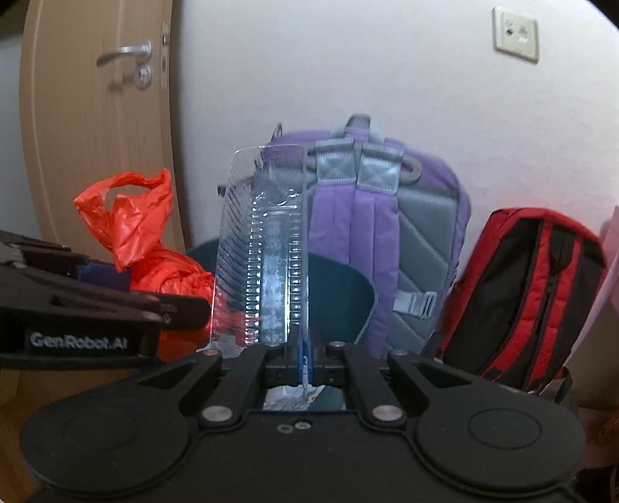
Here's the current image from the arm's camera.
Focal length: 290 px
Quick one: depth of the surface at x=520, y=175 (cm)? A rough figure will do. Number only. 37
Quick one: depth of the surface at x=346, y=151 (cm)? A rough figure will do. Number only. 32
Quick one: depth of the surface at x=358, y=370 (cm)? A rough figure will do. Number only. 8
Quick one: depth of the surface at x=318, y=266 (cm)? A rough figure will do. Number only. 33
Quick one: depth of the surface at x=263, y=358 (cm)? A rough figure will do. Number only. 9
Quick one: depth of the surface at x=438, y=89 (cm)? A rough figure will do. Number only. 37
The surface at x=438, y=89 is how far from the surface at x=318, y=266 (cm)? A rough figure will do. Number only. 35
